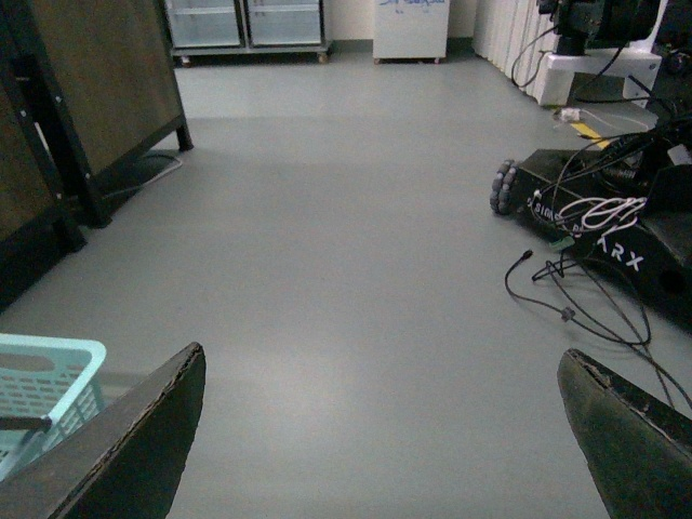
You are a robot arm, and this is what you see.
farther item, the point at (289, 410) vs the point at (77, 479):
The point at (289, 410).
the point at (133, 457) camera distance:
7 centimetres.
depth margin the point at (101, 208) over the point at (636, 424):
115 centimetres.
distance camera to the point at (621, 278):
94 centimetres.
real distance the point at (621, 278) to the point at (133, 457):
108 centimetres.
